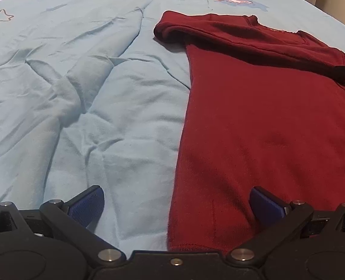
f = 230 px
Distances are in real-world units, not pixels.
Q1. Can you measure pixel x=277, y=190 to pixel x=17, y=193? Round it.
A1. 0.18m.

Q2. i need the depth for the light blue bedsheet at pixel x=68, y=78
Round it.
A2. 0.18m.

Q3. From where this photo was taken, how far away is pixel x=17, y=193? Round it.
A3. 0.12m.

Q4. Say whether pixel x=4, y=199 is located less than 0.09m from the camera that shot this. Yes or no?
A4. No.

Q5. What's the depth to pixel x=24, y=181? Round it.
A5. 0.13m.

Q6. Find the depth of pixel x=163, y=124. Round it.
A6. 0.19m.

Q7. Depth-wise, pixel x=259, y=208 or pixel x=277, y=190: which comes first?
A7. Pixel x=259, y=208.

